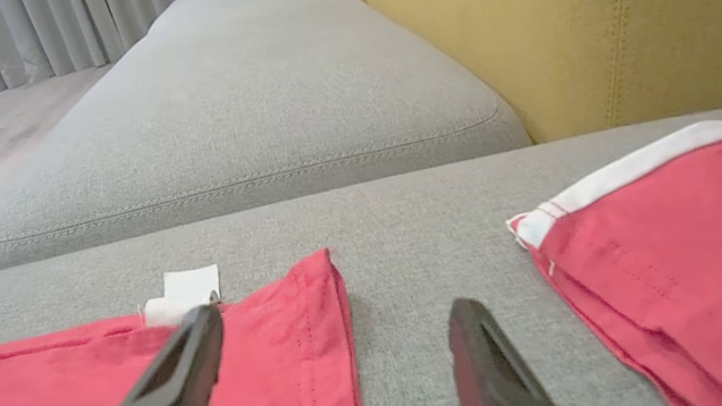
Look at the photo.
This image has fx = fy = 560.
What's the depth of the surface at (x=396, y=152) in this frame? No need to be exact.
Depth: 0.50 m.
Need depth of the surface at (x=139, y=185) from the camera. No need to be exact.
Its depth is about 0.49 m.
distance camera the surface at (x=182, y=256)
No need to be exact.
Looks like 0.29 m.
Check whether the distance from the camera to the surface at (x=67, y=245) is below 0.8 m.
Yes
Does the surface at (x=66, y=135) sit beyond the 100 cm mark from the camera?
No
